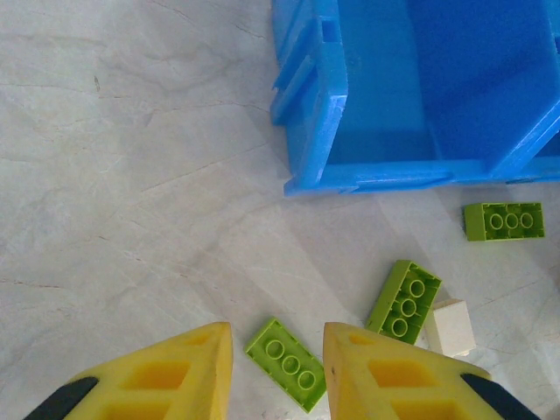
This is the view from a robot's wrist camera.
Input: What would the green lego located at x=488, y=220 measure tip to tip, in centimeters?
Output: Approx. 6.7 centimeters
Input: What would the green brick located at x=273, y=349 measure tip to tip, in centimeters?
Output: Approx. 6.5 centimeters
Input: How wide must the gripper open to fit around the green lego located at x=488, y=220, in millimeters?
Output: Approx. 30 millimeters
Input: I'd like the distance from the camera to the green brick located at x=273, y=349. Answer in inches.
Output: Approx. 9.4 inches
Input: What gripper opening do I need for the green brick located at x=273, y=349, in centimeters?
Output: Approx. 3.0 centimeters
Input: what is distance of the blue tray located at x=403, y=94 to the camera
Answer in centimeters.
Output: Approx. 29.8 centimeters
